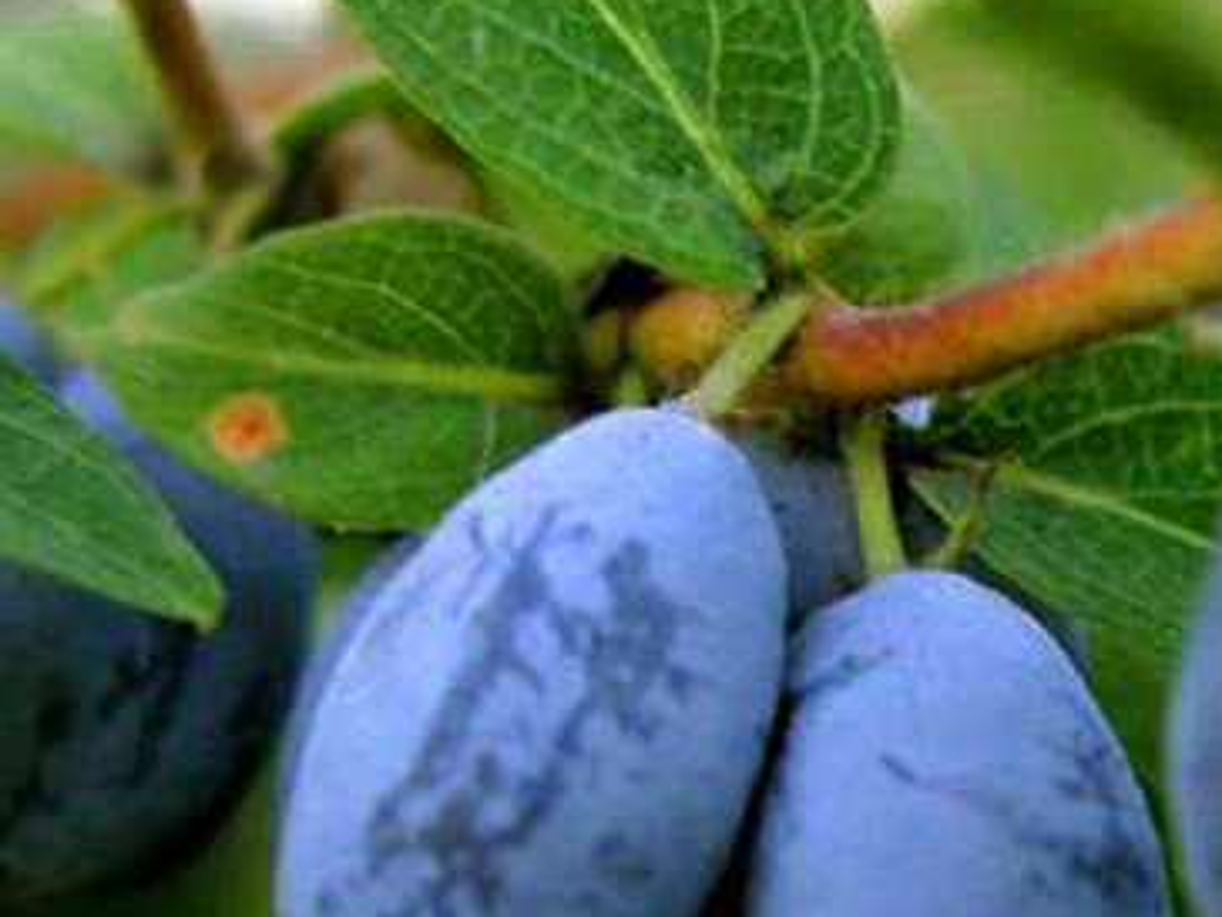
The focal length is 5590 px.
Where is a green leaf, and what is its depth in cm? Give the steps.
Position in the image: (354, 364)
Edges: (112, 384), (575, 347)
Size in pixels = sqrt((575 - 112)^2 + (384 - 347)^2) = 464 px
True size: about 1.6 cm
Distance from the camera = focal length * true size / size in pixels = 5590 * 1.6 / 464 = 19.3 cm
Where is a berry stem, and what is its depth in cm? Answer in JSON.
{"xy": [874, 495], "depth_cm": 18.3}
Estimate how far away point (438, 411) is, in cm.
19.4
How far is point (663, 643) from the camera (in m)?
0.171
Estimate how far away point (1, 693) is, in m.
0.199
